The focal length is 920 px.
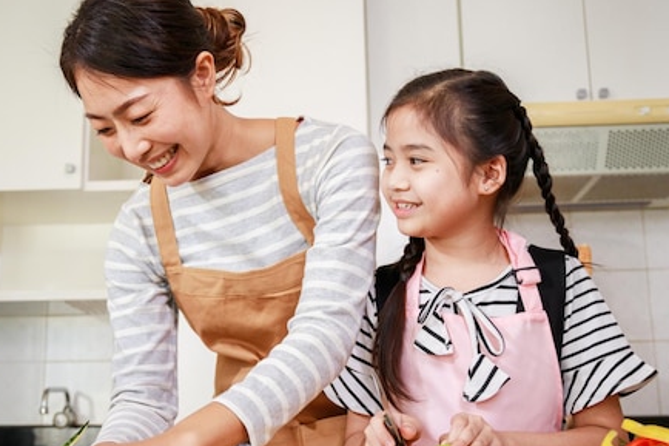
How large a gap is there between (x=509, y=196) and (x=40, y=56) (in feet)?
5.68

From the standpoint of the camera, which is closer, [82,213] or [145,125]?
[145,125]

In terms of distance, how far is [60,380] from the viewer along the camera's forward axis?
109 inches

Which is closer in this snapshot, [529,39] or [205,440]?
[205,440]

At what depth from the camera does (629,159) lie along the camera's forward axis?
2.41 m

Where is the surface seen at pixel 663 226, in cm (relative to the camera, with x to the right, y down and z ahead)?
(98, 1, 281)

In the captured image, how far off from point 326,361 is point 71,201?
1862 millimetres

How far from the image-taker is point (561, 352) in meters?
1.14

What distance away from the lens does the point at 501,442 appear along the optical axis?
0.99 metres

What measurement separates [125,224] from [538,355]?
561 mm

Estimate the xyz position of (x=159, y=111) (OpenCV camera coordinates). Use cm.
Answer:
(-20, -13, 104)

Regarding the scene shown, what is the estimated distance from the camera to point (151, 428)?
1.05 metres

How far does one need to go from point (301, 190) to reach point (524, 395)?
374 mm

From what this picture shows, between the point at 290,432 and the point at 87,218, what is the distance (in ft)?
5.88

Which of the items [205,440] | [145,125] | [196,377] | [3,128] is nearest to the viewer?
[205,440]

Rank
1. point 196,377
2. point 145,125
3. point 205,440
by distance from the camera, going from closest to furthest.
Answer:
1. point 205,440
2. point 145,125
3. point 196,377

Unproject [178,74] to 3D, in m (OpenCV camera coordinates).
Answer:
(-0.18, -0.17, 1.07)

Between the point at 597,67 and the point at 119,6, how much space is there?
178 centimetres

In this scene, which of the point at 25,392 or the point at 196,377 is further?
the point at 25,392

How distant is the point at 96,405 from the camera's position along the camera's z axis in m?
2.74

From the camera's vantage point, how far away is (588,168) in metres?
2.43

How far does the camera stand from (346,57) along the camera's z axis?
7.59 ft

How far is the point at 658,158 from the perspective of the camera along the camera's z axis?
2413mm
